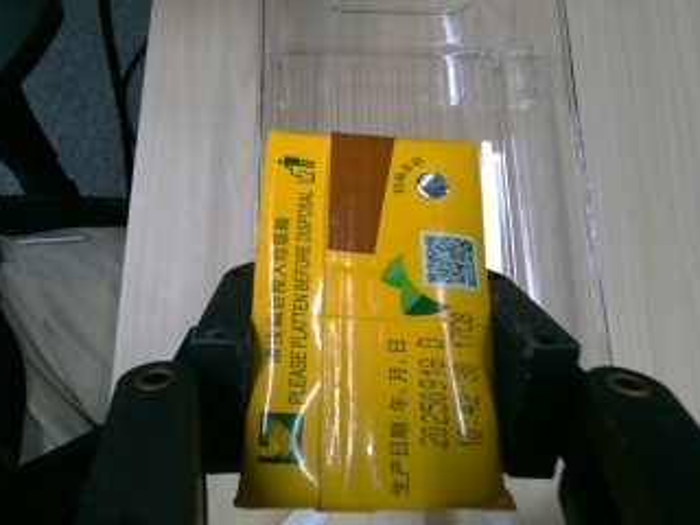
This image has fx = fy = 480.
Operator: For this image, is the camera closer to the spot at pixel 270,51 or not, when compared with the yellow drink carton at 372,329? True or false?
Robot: false
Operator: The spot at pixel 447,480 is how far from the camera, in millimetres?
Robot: Maybe 74 mm.
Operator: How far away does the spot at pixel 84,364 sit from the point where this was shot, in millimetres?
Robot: 341 mm, roughly.
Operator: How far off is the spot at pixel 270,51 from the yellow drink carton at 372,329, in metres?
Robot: Around 0.291 m, point to point.
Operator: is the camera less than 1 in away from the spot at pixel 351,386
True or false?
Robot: false
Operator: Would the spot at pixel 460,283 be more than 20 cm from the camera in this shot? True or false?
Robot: false
